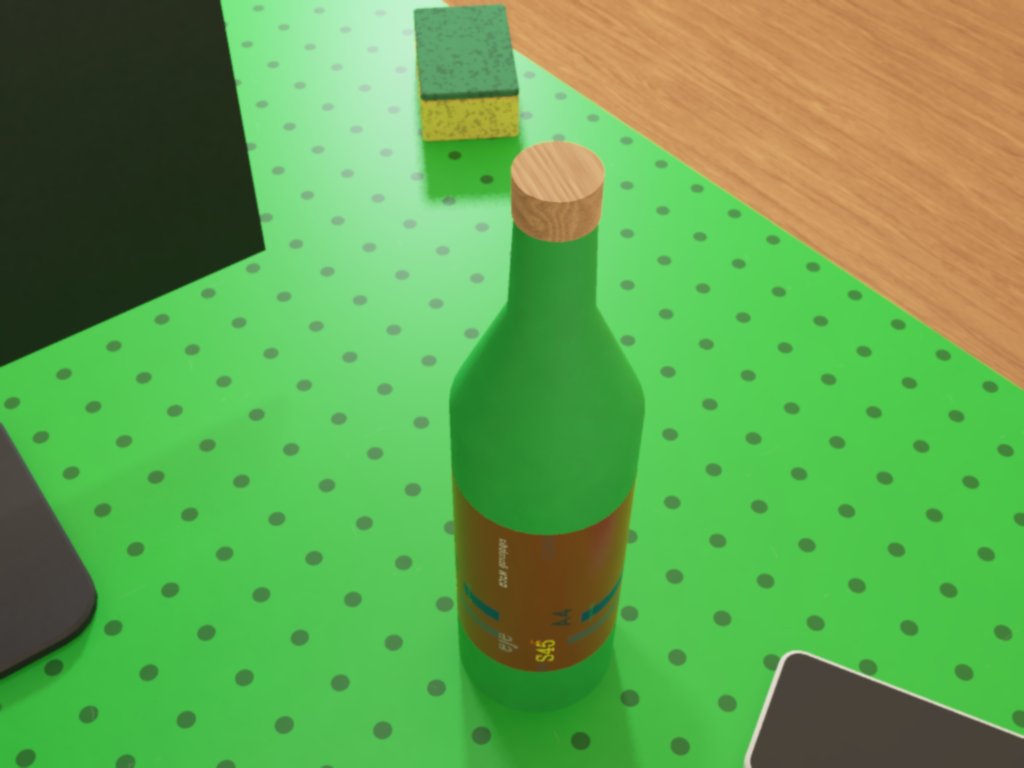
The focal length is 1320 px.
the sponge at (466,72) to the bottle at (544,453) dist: 47.0 centimeters
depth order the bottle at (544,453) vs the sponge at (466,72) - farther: the sponge
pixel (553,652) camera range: 58.3 centimeters
